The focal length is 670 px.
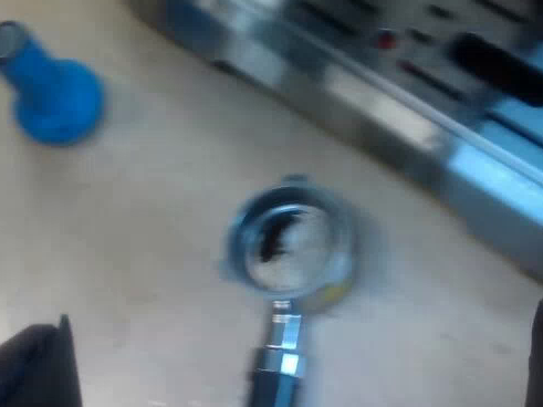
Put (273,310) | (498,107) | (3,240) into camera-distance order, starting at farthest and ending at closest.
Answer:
(3,240) → (273,310) → (498,107)

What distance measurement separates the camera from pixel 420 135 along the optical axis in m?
0.307

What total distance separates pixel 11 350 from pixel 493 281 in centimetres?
28.1

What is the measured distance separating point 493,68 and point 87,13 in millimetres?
247

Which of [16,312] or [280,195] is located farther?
[16,312]

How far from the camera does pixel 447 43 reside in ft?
1.038

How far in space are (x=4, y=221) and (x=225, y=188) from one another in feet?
0.406

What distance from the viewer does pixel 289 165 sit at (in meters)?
0.369

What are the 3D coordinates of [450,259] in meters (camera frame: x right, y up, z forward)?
(0.091, -0.028, 0.338)

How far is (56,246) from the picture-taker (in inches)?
14.68

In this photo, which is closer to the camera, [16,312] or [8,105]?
[16,312]

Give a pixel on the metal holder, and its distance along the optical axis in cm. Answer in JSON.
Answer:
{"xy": [290, 244], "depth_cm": 33.6}

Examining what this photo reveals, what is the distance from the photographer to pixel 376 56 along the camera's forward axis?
0.320 metres

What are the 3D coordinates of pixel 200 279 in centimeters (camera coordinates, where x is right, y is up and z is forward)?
(-3.7, -4.0, 35.4)

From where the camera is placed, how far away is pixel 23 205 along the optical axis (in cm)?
38.5

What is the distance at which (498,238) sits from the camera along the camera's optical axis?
31.2cm

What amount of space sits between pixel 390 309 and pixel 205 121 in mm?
148

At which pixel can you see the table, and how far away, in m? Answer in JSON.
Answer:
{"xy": [135, 294], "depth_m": 0.357}

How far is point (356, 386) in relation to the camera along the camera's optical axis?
32.4cm
